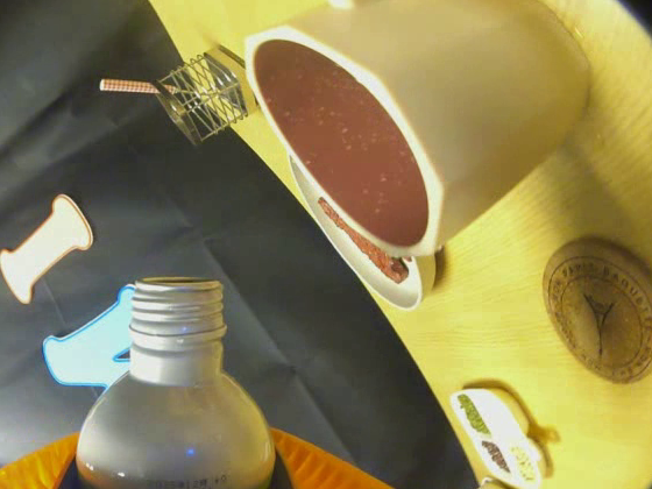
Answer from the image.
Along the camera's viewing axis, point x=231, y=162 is 66.7 cm out.
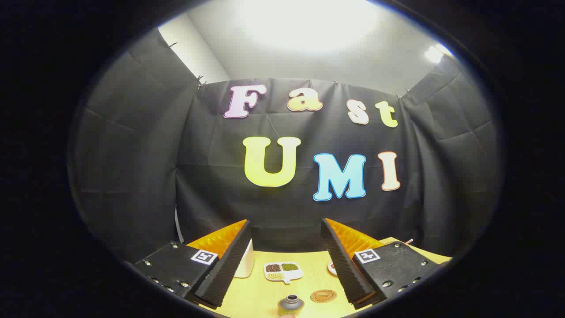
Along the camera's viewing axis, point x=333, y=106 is 81.4 cm out.
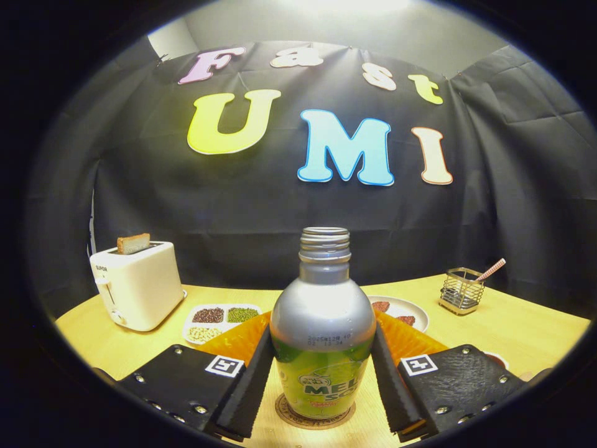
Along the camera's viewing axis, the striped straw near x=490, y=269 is 22.5 cm out.
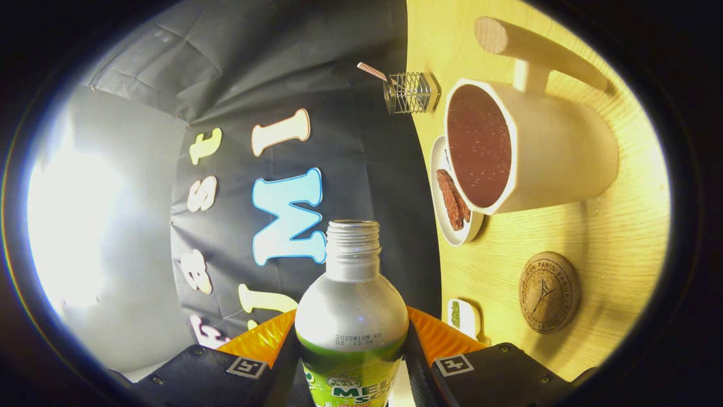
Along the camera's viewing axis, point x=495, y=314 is 20.2 cm out.
